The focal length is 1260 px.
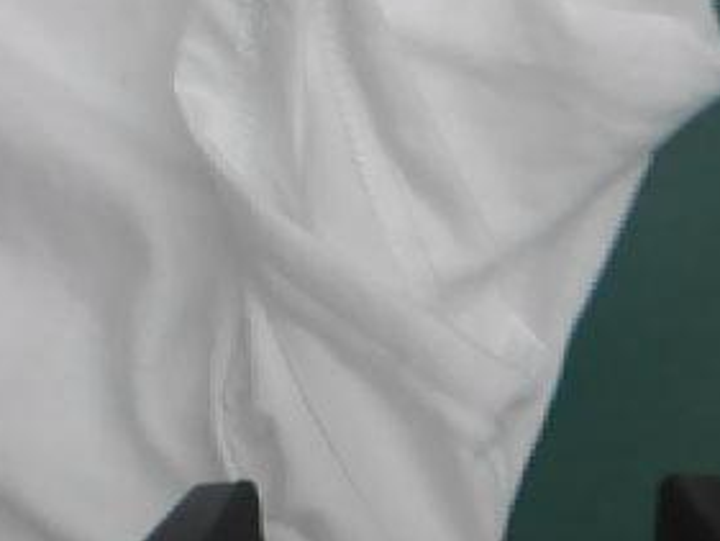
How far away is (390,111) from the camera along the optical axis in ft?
0.810

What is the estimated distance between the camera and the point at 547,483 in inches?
11.05

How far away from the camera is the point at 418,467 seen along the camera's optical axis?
0.252m

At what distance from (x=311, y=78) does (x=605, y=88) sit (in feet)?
0.206

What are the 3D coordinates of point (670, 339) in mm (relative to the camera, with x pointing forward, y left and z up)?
(276, -68, -15)

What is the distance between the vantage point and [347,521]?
0.822 ft

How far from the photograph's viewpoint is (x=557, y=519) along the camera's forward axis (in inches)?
11.07

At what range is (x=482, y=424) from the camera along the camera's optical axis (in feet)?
0.818

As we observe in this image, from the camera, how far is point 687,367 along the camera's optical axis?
0.276 m

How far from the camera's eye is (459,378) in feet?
0.807

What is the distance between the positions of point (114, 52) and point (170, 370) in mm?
68

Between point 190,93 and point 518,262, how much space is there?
0.252 feet

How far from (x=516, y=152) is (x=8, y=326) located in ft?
0.372

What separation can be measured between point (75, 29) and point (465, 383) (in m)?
0.111

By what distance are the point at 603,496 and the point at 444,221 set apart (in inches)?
3.11

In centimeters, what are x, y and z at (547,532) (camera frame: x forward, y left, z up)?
(28.2, -4.2, -5.8)

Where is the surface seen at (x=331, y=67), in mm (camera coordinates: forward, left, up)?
(248, 6, 40)

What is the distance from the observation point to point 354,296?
249mm
